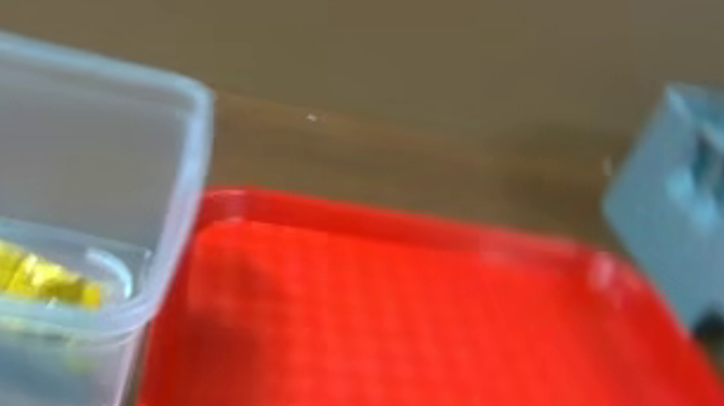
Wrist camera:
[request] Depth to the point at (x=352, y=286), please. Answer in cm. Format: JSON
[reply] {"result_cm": 42.5}
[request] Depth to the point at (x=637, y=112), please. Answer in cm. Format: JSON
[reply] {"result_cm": 66.8}
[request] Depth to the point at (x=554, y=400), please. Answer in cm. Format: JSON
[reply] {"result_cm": 39.1}
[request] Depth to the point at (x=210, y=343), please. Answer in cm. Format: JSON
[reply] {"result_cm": 35.6}
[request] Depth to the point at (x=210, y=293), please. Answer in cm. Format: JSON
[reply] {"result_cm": 38.7}
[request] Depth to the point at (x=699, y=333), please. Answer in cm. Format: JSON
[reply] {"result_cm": 48.5}
